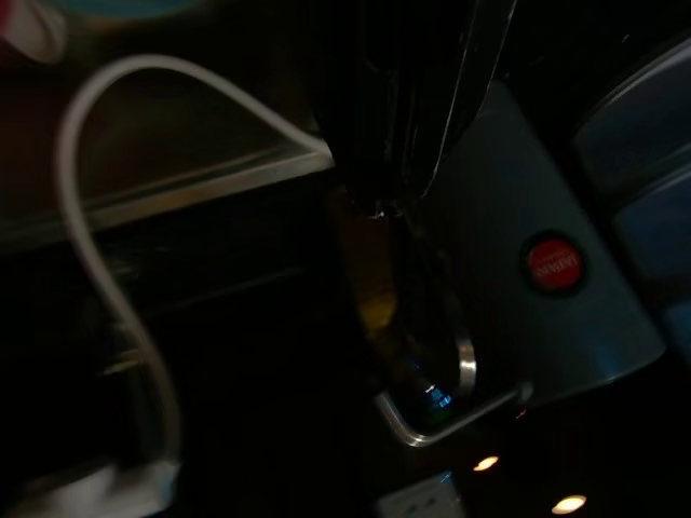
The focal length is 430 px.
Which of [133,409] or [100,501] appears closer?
[100,501]

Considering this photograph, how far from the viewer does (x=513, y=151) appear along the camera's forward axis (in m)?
0.34

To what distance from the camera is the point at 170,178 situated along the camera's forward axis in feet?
1.36

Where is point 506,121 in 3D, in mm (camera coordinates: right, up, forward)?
(132, 121, 351)

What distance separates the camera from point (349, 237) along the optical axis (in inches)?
18.11

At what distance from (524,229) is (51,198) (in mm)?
420

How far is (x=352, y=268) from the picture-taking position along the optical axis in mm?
452

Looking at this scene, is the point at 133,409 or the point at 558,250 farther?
the point at 133,409

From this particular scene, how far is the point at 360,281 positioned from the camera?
45.1 cm

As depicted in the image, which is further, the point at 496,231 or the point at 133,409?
the point at 133,409

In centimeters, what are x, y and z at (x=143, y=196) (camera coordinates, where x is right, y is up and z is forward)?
(-19.7, 6.9, 41.0)

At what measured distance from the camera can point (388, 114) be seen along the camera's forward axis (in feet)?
0.24

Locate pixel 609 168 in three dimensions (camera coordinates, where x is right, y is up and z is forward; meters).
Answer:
(0.267, 0.101, 0.434)

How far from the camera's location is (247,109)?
0.41 metres

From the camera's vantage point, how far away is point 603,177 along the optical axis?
44.1 centimetres

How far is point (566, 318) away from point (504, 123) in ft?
0.54

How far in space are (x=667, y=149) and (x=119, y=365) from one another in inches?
21.60

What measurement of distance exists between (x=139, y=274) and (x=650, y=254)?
52.9 cm

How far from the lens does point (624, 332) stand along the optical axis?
302 millimetres

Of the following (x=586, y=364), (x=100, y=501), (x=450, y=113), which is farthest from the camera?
(x=586, y=364)

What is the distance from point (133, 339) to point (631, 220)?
1.596ft

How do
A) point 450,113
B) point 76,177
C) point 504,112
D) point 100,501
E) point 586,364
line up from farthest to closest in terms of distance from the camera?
point 76,177
point 504,112
point 586,364
point 100,501
point 450,113

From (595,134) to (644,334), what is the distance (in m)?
0.23
